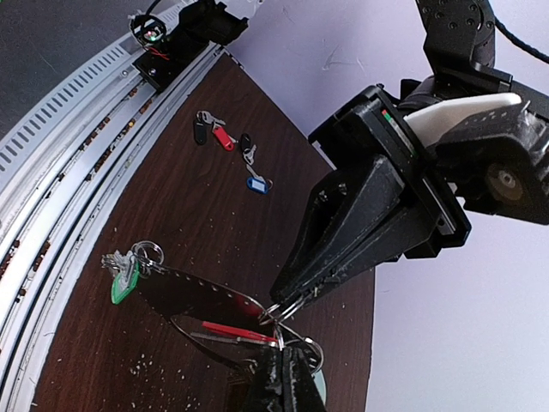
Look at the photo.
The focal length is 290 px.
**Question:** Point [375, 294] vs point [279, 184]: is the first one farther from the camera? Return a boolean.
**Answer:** true

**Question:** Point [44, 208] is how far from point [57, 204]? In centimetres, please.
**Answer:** 1.7

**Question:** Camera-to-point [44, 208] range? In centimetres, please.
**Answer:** 24.2

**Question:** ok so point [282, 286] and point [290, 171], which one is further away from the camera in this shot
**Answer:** point [290, 171]

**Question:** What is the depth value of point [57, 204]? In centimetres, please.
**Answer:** 25.5

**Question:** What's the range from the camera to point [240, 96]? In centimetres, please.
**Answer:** 57.2

